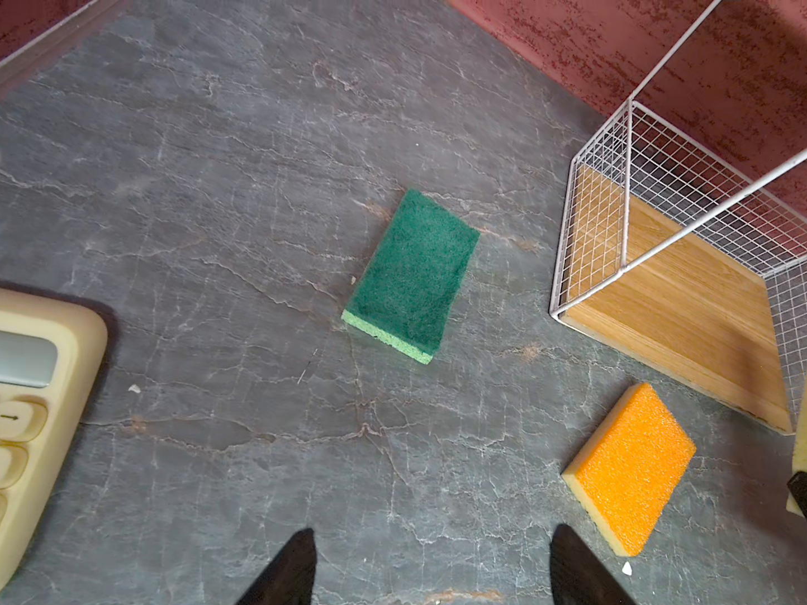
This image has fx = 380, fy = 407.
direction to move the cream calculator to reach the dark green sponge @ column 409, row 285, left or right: right
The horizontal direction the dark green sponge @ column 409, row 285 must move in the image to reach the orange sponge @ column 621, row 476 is right.
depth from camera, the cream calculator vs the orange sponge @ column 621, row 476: closer
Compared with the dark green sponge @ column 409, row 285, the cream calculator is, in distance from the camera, closer.
